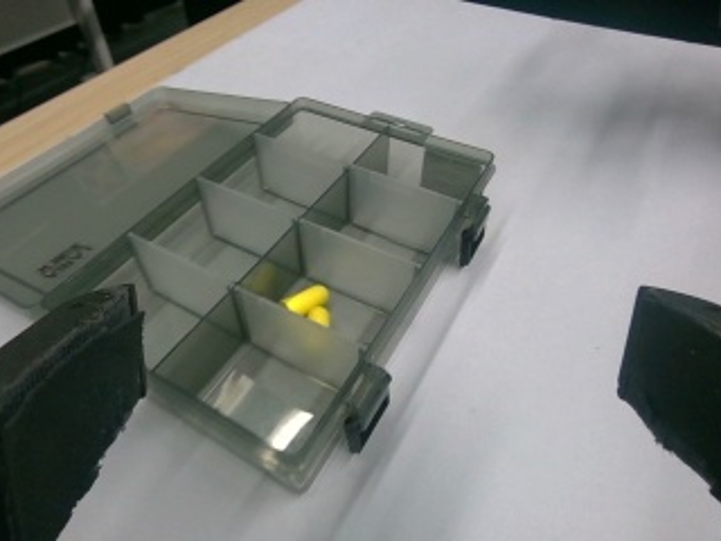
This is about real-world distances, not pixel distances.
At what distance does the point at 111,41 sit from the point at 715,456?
7.540 ft

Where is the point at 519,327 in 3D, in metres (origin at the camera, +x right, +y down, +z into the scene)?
(0.078, 0.028, 0.245)

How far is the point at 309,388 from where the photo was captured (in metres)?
0.216

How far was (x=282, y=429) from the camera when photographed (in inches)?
8.01

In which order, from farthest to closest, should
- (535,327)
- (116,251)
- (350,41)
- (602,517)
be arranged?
(350,41) → (535,327) → (116,251) → (602,517)

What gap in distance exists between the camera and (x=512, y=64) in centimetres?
44.4

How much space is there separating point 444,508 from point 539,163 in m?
0.242

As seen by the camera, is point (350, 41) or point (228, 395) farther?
point (350, 41)

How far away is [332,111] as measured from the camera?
30.3 centimetres

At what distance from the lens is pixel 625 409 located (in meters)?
0.218

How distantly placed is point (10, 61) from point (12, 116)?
0.975 ft

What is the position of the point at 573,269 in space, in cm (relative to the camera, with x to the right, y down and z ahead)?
(11.6, -0.1, 27.3)

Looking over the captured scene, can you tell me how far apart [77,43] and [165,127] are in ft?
6.382

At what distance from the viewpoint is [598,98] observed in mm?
405

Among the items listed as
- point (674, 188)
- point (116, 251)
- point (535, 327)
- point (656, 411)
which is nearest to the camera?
point (656, 411)

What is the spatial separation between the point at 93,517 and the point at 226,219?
0.150m

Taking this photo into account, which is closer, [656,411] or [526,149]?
[656,411]

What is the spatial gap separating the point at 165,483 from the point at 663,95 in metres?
0.456

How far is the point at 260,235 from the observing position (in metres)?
0.256

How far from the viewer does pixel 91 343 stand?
67 millimetres

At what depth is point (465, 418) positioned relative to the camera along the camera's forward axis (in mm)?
212

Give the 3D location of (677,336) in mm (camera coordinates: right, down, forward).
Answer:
(49, 10, 78)

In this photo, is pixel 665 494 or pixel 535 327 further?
pixel 535 327
